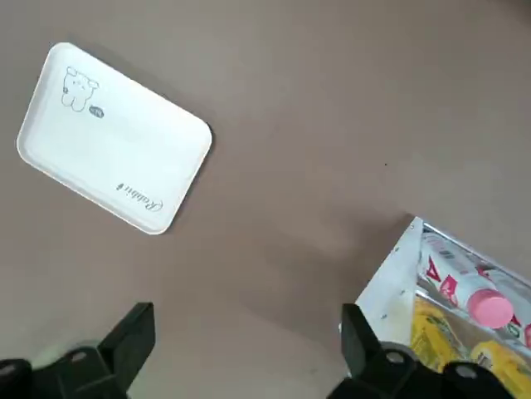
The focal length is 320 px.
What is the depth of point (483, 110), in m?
0.489
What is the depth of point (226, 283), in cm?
58.3
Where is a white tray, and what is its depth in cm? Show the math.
Pixel: (100, 133)
Endpoints: (33, 94), (189, 185)
Span in the image = √((189 − 33)² + (185 − 94)²) = 181 px
Physical span ≈ 31.3 cm
Depth = focal length × physical span / span in the image = 320 × 31.3 / 181 = 55.3 cm
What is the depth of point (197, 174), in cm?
55.0
